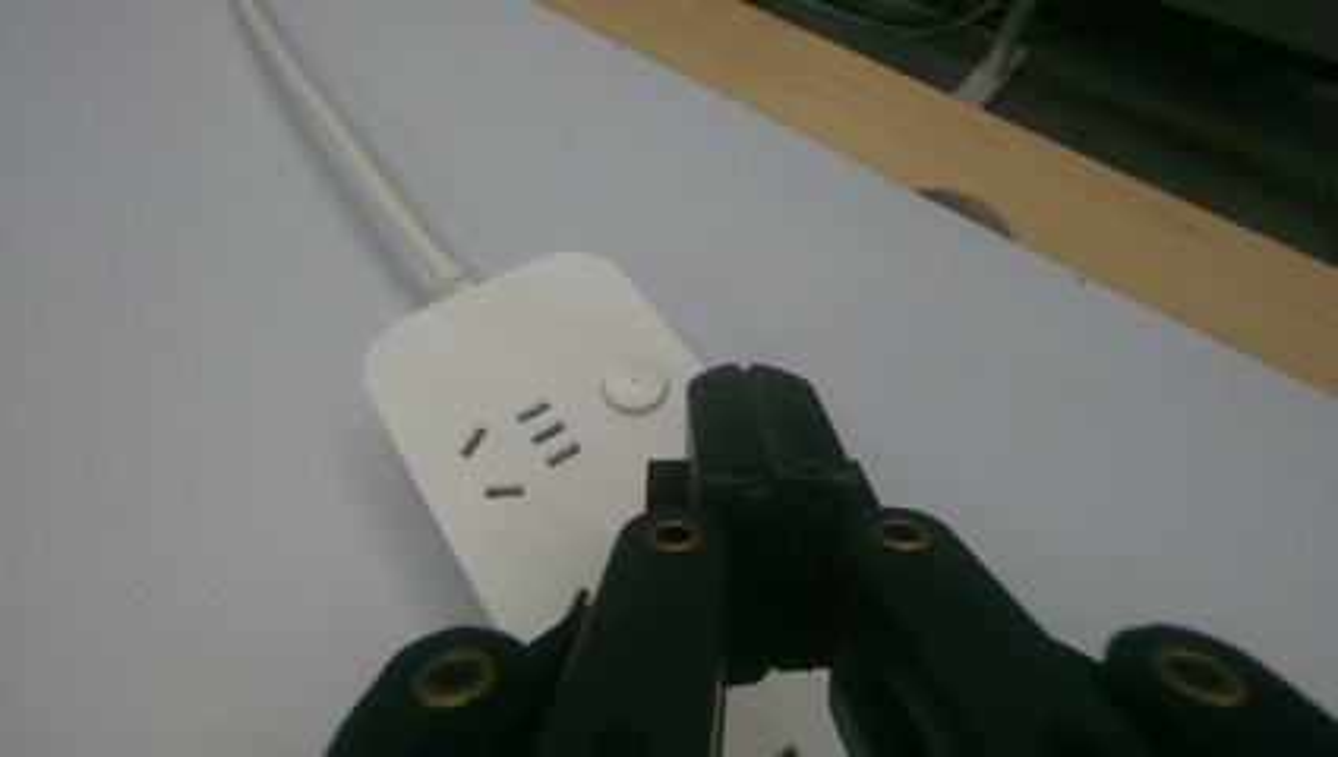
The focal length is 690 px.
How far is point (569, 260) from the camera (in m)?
0.173
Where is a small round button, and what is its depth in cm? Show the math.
Position in the image: (632, 376)
Opposite edges: (604, 386), (667, 386)
Span in the image = 667 - 604 = 63 px
Physical span ≈ 1.4 cm
Depth = focal length * physical span / span in the image = 690 * 1.4 / 63 = 15.3 cm
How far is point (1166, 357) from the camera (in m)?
0.213
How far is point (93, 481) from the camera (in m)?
0.165
